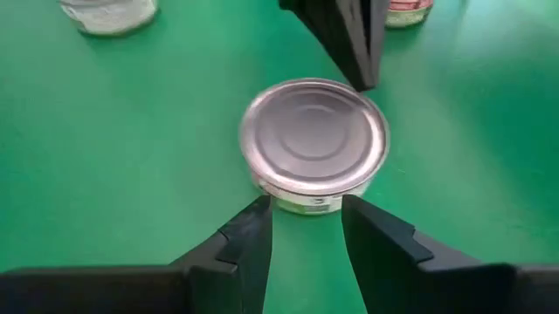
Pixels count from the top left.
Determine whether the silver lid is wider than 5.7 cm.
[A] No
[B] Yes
B
